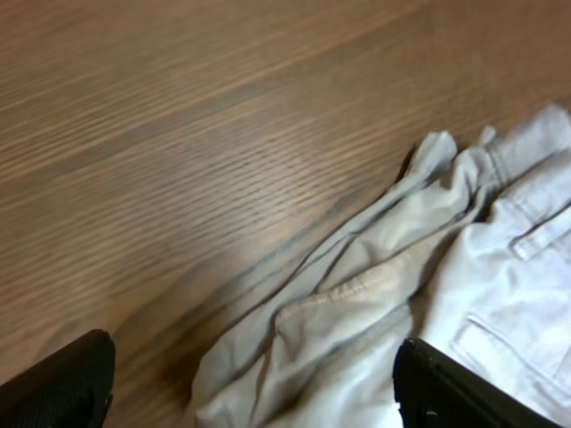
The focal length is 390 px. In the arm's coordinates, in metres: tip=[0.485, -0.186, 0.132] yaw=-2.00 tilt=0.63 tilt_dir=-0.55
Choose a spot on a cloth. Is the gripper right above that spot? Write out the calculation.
Cloth: at (499, 232)
Spot straight below the gripper: (235, 310)
Error right in the image ≈ 0.151 m
Error up in the image ≈ 0.046 m
Image right, in the arm's axes = (cos(yaw), sin(yaw)) = (cos(-2.00), sin(-2.00)) = (-0.416, -0.909)
Image up, in the arm's axes = (-sin(yaw), cos(yaw)) = (0.909, -0.416)
Move = error right · image right + error up · image up = 0.151 · (-0.416, -0.909) + 0.046 · (0.909, -0.416) = (-0.021, -0.156) m
New position = tip + move = (0.485, -0.186) + (-0.021, -0.156) = (0.464, -0.342) m
Length of the move = √((-0.021)² + (-0.156)²) = 0.157 m
Lined up (within 0.02 m)? 0.157 ≥ 0.02, so no
